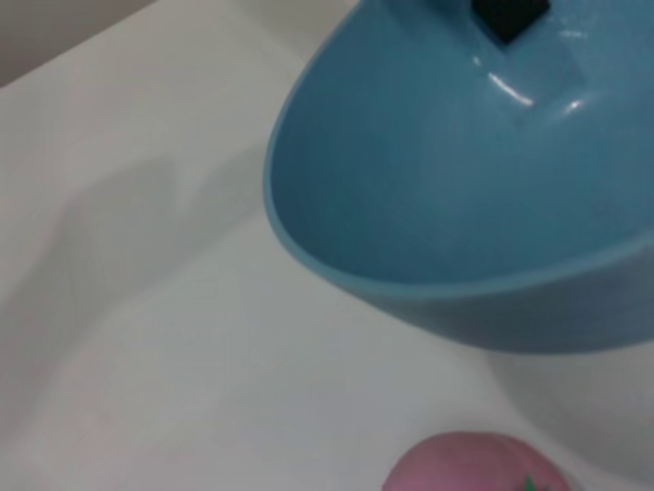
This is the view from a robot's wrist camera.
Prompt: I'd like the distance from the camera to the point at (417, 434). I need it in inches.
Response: Approximately 9.4 inches.

